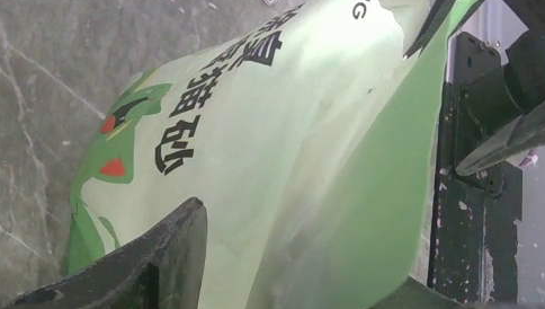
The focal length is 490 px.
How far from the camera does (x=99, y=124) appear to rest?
1.228 ft

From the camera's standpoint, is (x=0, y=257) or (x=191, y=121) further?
(x=0, y=257)

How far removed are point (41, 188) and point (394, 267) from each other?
1.026ft

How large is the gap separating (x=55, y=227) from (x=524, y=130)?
0.300 m

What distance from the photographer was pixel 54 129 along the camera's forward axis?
358 millimetres

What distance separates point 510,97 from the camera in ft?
1.673

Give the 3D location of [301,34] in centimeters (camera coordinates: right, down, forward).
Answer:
(1.3, -5.2, 21.1)

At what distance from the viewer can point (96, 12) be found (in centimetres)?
40.0

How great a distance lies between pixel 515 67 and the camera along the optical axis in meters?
0.487

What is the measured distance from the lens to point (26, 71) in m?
0.361

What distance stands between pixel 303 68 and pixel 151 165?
8.5cm

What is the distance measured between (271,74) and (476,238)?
15.51 inches

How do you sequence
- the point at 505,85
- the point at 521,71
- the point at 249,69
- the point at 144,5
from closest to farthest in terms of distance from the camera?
the point at 249,69, the point at 144,5, the point at 521,71, the point at 505,85

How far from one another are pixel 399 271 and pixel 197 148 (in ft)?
0.444

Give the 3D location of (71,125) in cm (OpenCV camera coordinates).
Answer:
(-15.1, -2.2, 36.5)

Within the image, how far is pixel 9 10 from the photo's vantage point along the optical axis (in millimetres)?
369

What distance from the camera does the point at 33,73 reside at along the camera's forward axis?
36.3cm

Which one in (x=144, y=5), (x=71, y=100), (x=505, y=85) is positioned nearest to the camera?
(x=71, y=100)

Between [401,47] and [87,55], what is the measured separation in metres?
0.270

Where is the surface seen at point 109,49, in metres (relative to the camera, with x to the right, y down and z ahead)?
(-0.132, -0.086, 0.396)

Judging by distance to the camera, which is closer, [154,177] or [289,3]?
[154,177]

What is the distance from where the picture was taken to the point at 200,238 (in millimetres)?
141

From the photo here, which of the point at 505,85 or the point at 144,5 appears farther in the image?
the point at 505,85
